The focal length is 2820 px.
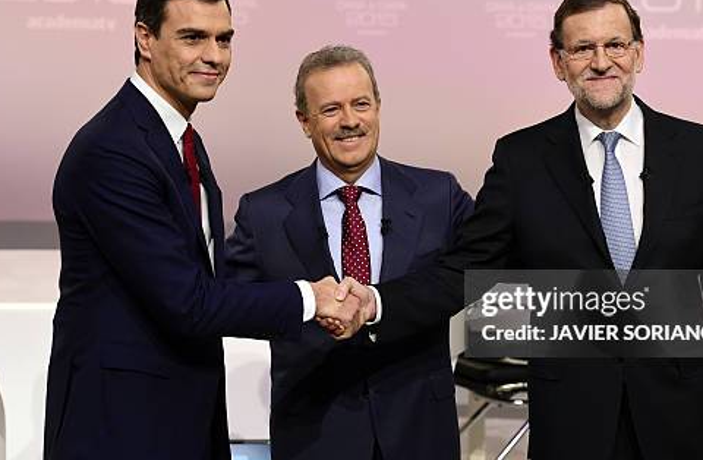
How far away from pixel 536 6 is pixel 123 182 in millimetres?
7567

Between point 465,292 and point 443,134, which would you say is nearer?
point 465,292

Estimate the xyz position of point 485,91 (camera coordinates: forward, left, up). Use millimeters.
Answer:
(12554, -597, 617)

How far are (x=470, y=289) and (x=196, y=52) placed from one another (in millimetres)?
882

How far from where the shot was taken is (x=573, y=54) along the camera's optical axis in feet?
17.7

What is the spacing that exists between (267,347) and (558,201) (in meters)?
2.20

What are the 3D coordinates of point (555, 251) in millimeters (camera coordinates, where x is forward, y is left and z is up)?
(5367, -389, -40)

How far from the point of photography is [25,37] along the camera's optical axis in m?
12.3

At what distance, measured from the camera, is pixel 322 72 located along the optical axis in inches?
218

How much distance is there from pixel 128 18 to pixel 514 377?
11.4ft

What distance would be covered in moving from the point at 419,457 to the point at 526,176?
0.59m

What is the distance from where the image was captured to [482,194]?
5587 mm

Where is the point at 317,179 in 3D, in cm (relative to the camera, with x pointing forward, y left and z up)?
(570, 7, 10)

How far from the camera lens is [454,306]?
5753mm

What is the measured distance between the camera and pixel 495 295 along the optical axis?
19.2 feet

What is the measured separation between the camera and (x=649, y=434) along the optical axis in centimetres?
523

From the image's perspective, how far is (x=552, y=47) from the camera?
5.53 metres

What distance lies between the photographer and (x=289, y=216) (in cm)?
563

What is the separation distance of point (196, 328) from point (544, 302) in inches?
32.0

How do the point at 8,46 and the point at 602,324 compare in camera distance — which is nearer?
the point at 602,324
